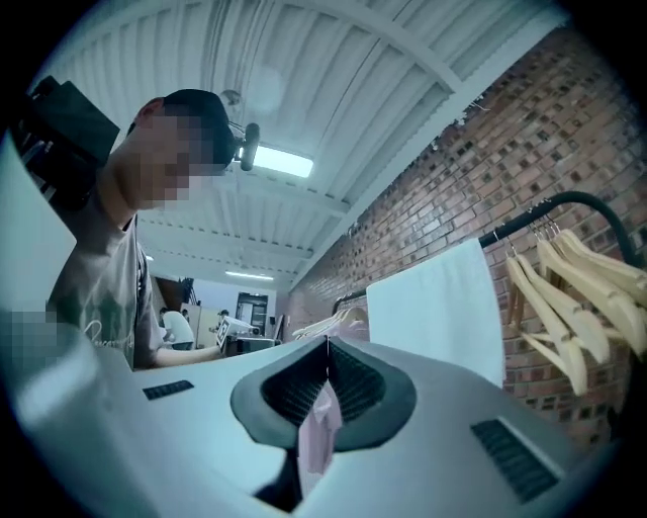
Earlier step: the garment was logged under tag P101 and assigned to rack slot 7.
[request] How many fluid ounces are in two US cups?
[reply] 16 fluid ounces
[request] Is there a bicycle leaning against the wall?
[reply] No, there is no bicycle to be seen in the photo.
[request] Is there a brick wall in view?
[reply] Yes, on the right.
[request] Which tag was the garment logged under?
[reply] Tag P101
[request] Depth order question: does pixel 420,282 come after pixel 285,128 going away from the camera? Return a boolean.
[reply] False
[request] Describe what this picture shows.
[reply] A wide-angle gripper view shows dark jaws around a pale pinkish piece of cloth, with a person in a dark cap on the left and wooden hangers and a white cloth on a rack by a brick wall on the right.
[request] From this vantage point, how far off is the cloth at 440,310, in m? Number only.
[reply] 0.30
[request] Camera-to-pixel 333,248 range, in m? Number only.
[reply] 2.04
